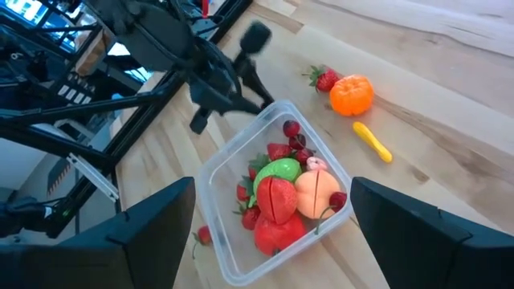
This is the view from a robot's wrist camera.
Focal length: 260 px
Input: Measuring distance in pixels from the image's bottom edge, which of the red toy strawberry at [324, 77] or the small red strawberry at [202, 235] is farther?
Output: the red toy strawberry
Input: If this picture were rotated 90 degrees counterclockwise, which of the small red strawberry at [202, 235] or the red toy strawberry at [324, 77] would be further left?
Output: the red toy strawberry
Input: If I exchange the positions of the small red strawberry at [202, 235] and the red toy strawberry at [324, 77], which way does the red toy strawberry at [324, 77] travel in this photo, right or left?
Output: left
